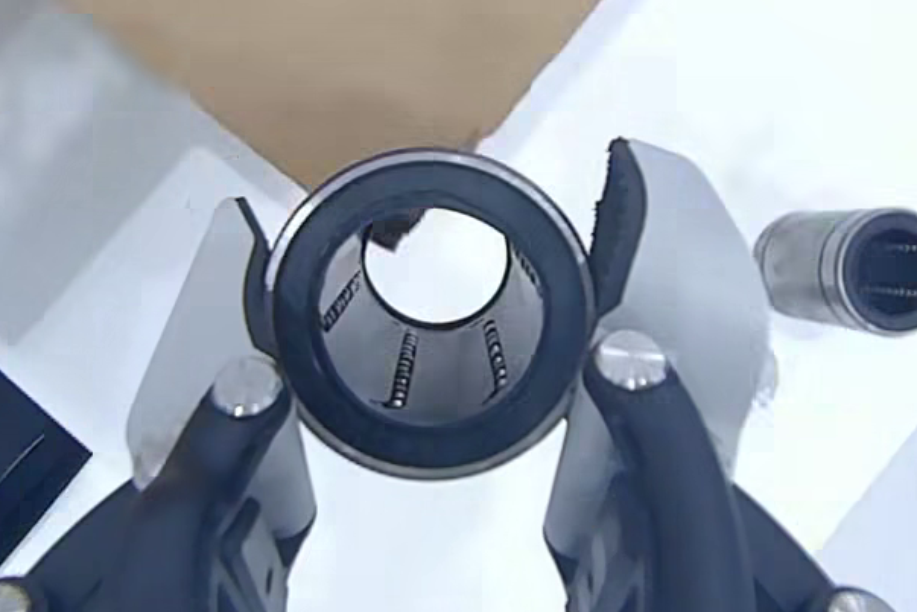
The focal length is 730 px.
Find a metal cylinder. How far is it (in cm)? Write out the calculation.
Position in the image: (298, 335)
Edge pixels: (433, 149), (433, 478)
Size in pixels = 478 - 149 = 329 px
True size ≈ 4.7 cm
Depth = focal length · true size / size in pixels = 730 · 4.7 / 329 = 10.4 cm
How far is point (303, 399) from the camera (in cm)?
10.1
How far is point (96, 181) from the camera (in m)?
0.33
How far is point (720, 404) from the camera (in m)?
0.09
